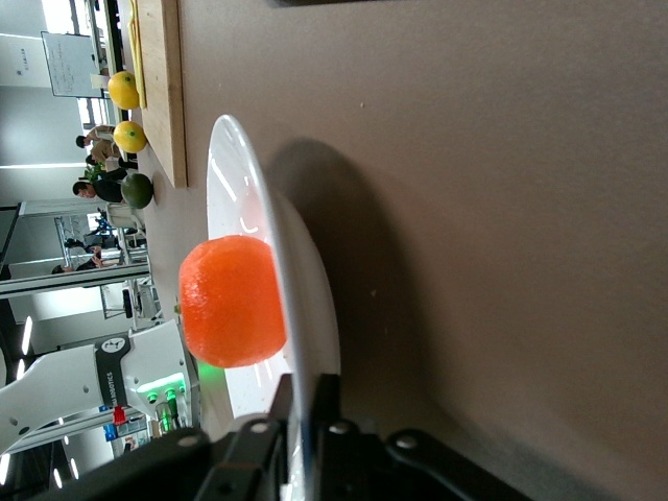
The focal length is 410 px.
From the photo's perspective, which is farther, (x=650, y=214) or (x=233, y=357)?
(x=233, y=357)

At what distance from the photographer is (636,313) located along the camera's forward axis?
8.5 cm

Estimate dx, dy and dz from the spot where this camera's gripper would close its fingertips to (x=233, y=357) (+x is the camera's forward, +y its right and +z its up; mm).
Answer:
(22, -37, 11)

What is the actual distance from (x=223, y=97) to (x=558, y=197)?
29.6 cm

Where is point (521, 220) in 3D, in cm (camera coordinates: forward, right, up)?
(10.6, 4.9, 0.8)

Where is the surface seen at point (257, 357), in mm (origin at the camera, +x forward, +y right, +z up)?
(189, -37, -49)

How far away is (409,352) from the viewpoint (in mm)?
155

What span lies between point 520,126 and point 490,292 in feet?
0.153

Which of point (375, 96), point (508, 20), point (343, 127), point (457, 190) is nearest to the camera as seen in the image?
point (508, 20)

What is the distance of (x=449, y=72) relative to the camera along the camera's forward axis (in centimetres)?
12.0

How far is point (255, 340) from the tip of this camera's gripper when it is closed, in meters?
0.038

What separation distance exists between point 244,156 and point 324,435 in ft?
0.437

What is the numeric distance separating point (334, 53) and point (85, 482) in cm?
17.1

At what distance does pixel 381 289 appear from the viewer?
16.6 centimetres

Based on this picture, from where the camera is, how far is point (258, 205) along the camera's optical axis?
0.227 metres

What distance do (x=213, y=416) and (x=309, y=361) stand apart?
0.537 m

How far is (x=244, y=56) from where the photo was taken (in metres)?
0.273

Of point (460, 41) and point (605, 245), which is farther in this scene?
point (460, 41)

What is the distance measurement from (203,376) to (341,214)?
1.790ft

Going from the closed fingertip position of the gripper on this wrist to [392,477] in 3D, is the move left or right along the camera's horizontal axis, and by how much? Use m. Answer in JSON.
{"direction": "right", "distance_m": 0.026}

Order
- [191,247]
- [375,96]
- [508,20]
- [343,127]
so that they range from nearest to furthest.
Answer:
[508,20] → [375,96] → [343,127] → [191,247]

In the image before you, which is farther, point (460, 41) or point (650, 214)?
point (460, 41)

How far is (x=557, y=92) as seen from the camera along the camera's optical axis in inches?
3.65

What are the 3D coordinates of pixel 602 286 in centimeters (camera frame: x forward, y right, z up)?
(9.0, 6.0, -0.8)

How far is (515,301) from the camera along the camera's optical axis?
11.1 centimetres

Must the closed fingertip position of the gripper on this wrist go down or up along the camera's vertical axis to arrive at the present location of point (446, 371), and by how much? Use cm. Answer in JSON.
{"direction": "up", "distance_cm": 1.9}

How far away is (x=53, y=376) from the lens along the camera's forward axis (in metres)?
0.637
